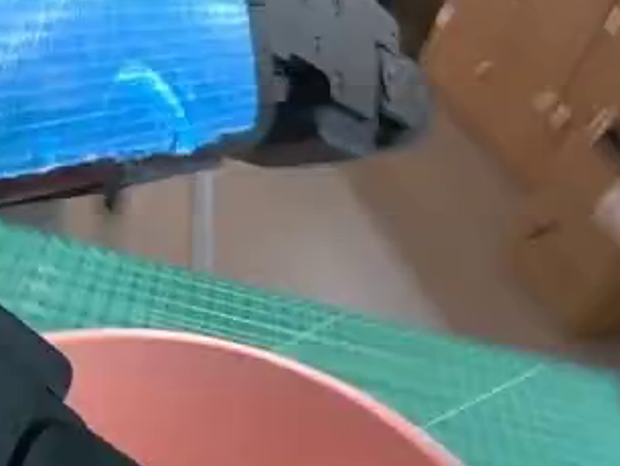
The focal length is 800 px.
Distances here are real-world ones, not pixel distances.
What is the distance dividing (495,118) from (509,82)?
0.110 m

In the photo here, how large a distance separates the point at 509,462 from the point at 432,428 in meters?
0.040

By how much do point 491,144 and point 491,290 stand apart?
0.687m

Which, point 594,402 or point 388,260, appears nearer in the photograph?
point 594,402

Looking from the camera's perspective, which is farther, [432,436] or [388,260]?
[388,260]

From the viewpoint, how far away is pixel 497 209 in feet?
7.130

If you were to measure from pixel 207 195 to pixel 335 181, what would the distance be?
2.712 ft

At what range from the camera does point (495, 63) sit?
2.415 meters

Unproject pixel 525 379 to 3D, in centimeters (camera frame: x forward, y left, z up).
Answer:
(44.3, -11.9, -8.2)

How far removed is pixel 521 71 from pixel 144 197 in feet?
4.087

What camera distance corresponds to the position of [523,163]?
7.506ft

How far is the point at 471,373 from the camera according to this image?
1.416 ft

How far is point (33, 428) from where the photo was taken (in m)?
0.088

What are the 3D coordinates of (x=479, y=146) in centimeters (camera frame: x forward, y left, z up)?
(248.8, -51.4, 26.1)

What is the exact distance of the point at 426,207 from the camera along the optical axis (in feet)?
6.756

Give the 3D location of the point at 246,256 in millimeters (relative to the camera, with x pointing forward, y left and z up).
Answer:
(1638, 133, -49)

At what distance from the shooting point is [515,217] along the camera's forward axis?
216.8 centimetres

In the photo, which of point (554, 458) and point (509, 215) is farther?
point (509, 215)

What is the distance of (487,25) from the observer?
246.0 centimetres

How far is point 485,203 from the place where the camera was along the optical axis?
2185mm

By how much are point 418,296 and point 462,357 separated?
129.1 cm
